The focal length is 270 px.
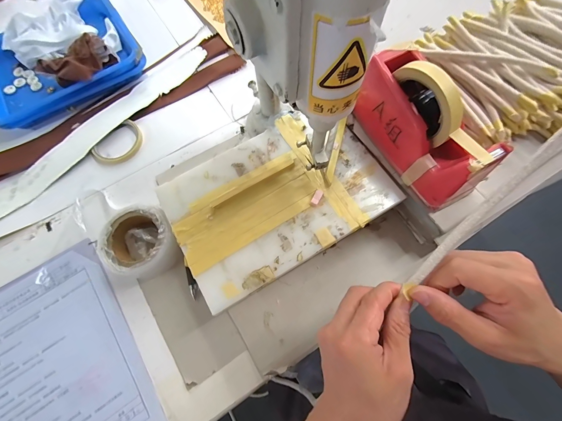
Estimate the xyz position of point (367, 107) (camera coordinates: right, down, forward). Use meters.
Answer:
(0.121, -0.145, 0.381)

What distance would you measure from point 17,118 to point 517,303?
720mm

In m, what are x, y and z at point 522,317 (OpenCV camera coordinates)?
(0.182, 0.081, 0.205)

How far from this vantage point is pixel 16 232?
42.7 centimetres

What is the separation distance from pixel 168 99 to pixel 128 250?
0.962 feet

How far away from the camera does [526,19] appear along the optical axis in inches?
15.47

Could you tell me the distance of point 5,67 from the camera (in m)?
0.516

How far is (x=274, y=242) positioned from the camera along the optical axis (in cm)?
36.0

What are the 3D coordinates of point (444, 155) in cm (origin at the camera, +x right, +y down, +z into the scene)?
(21.4, -7.2, 35.4)

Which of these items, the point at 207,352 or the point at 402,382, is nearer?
the point at 402,382

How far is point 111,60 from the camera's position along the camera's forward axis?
50.4 centimetres

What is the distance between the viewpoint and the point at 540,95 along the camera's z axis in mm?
356

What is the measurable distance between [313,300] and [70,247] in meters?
0.384

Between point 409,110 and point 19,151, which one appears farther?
point 19,151

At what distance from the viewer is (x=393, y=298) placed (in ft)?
0.802

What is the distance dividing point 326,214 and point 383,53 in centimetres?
21.5

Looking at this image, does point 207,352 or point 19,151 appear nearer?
point 207,352

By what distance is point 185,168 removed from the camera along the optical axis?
18.28 inches

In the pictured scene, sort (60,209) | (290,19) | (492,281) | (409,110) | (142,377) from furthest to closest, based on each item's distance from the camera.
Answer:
(60,209) → (142,377) → (409,110) → (492,281) → (290,19)

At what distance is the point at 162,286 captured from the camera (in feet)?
1.299

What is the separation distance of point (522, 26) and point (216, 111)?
492 mm

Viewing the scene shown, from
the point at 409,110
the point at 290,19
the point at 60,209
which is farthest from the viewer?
the point at 60,209

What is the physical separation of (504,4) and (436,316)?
46.4 centimetres
